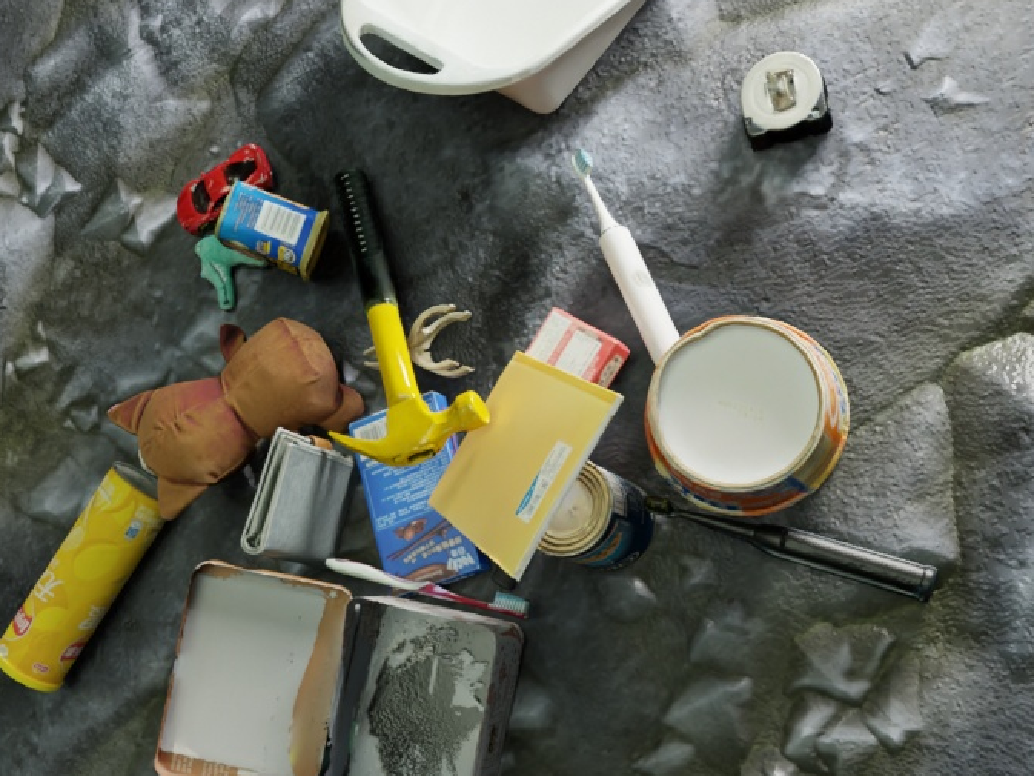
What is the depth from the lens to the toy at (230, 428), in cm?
121.7
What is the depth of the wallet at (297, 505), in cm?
116.3
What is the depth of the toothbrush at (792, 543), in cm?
102.1
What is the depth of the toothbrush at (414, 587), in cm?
113.6
